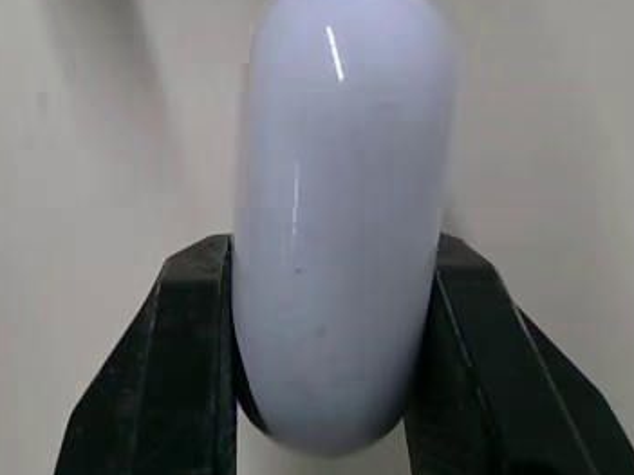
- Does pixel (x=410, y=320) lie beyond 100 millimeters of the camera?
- no
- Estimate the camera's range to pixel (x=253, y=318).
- approximately 7.1 centimeters
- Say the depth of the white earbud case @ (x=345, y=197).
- approximately 6.5 centimeters
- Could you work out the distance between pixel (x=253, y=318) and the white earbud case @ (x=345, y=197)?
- approximately 1.6 centimeters
